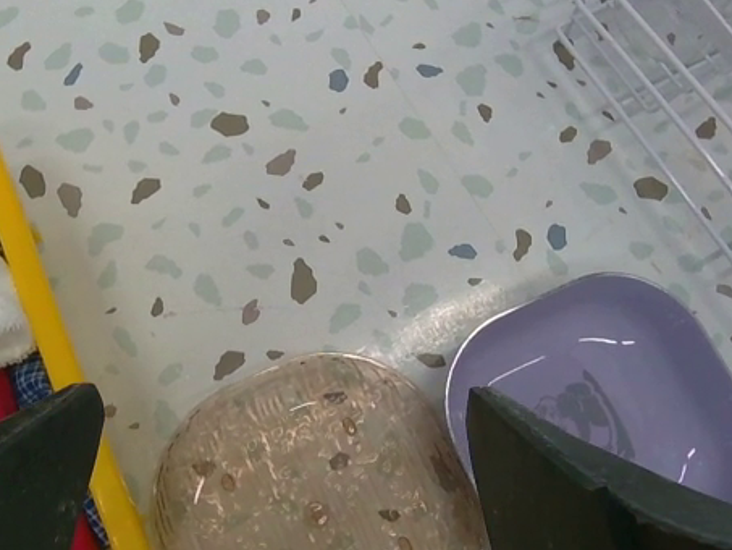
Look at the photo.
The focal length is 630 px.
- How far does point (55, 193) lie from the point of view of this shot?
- 0.331 meters
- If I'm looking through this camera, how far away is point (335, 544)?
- 0.298 meters
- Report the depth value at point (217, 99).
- 0.364 meters
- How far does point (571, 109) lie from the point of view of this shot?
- 0.402 meters
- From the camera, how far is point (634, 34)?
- 0.429 meters
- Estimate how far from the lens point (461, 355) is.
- 0.303 meters
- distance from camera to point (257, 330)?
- 0.325 meters
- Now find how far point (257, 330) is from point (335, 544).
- 0.112 meters
